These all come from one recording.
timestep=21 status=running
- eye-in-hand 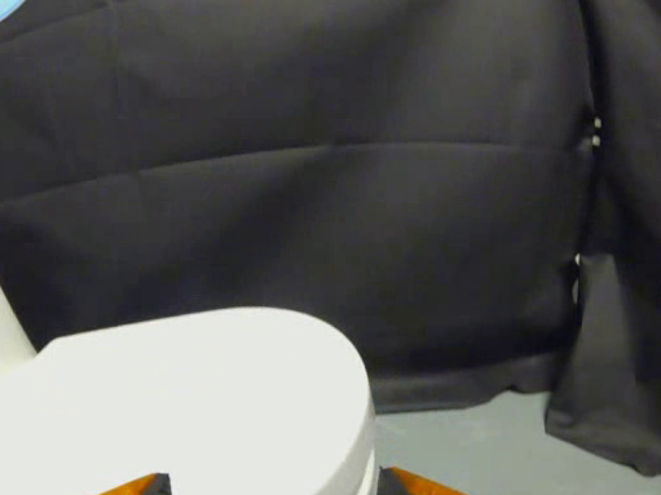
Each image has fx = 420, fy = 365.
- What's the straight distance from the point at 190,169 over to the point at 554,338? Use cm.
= 92.1
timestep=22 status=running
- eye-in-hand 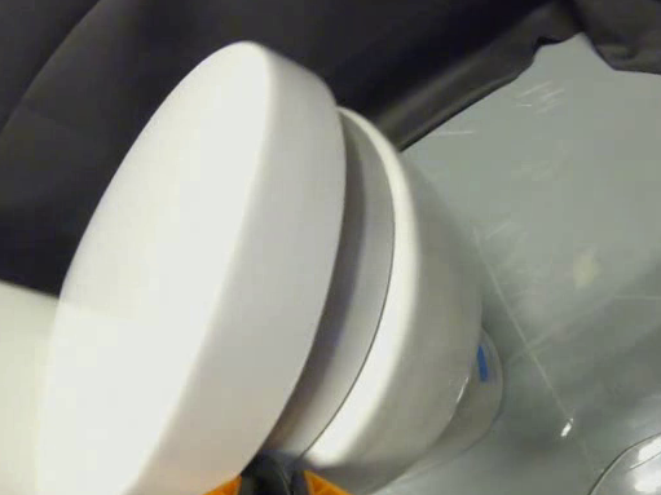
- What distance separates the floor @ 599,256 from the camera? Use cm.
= 48.0
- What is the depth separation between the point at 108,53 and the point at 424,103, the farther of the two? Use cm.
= 23.5
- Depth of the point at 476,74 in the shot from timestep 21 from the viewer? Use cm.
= 69.6
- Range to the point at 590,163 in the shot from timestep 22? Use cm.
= 53.6
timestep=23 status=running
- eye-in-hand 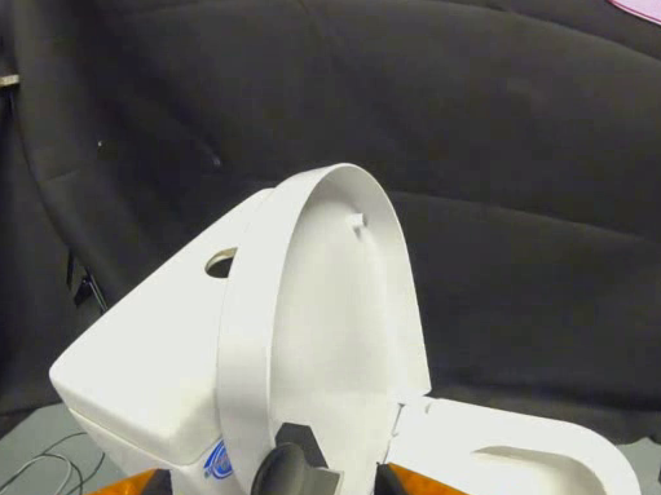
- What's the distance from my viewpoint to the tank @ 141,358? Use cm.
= 24.8
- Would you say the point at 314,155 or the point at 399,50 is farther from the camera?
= point at 314,155
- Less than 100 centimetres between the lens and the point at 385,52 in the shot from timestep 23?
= Yes.
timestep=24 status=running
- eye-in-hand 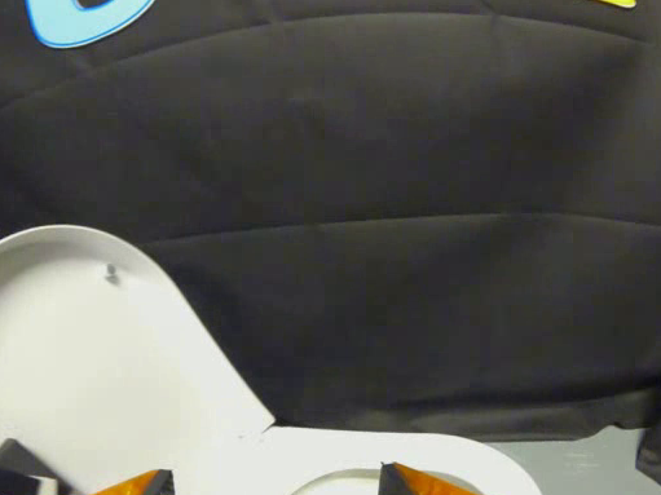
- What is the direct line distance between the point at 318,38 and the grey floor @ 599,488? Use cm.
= 114.4
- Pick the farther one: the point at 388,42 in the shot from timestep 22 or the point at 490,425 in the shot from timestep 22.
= point at 388,42 in the shot from timestep 22
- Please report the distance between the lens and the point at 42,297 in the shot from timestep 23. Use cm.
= 92.9
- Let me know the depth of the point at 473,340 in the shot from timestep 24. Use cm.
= 81.2
